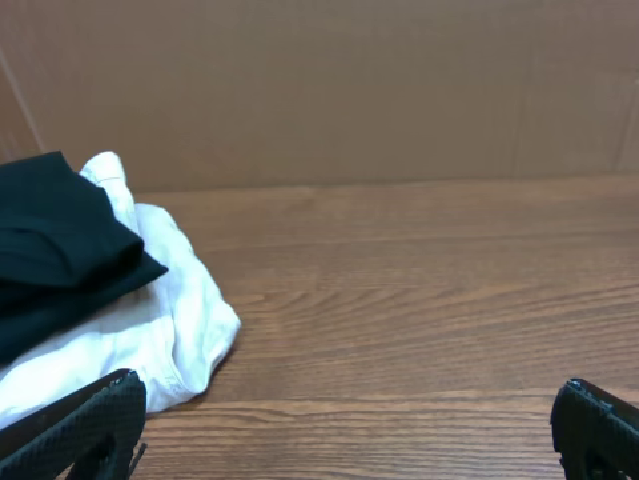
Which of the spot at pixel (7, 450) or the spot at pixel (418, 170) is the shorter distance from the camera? The spot at pixel (7, 450) sits closer.
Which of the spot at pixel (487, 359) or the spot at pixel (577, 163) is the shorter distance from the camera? The spot at pixel (487, 359) sits closer.
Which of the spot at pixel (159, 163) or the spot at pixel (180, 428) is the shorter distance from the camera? The spot at pixel (180, 428) sits closer.
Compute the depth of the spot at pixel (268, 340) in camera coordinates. The depth is 353 millimeters.
